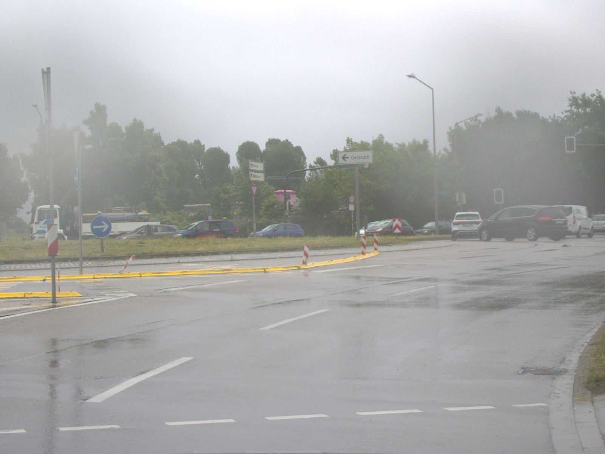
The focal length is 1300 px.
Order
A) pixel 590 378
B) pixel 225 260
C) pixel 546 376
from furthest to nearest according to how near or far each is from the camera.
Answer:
1. pixel 225 260
2. pixel 546 376
3. pixel 590 378

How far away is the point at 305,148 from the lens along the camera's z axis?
45.0 meters

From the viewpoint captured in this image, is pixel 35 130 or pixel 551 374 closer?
pixel 551 374

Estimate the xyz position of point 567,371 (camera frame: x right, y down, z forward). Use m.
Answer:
(2.53, 1.37, 12.42)

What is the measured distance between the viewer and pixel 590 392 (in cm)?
1084

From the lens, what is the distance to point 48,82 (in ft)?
66.9

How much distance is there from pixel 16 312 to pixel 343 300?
85.1 feet

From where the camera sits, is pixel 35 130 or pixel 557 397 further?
pixel 35 130

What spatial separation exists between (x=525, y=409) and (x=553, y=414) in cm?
21

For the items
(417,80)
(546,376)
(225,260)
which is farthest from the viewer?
(417,80)

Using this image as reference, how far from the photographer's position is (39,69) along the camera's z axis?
20332 mm

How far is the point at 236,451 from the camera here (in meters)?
8.17

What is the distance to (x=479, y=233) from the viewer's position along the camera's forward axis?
2731 inches

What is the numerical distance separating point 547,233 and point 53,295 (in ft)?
130

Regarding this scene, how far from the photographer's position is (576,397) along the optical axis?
10.6 m

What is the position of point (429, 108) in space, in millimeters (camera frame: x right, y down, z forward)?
(4460, -4125, 45512)

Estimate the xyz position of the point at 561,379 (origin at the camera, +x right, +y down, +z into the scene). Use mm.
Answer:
(2365, 1384, 11880)

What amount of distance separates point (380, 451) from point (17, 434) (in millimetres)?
2422

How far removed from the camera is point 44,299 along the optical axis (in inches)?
832

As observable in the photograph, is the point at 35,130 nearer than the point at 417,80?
Yes

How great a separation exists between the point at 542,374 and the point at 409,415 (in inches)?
112

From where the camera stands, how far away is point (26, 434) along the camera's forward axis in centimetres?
865

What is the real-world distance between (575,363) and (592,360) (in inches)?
32.7
